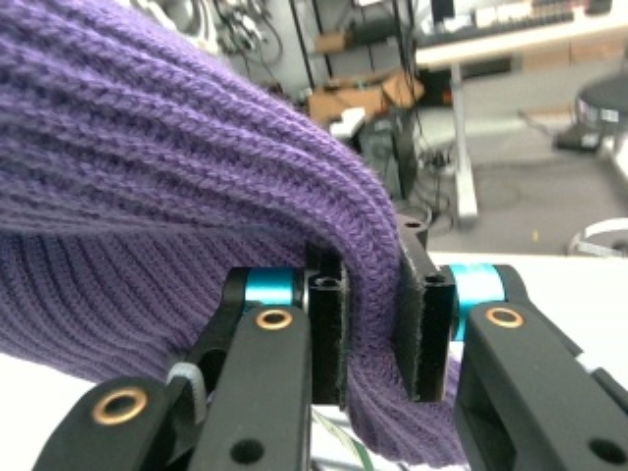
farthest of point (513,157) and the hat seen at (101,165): point (513,157)
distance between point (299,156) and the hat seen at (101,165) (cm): 3.8
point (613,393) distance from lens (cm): 6.0
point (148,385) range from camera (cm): 5.8
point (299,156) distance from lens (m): 0.088
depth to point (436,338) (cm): 8.6
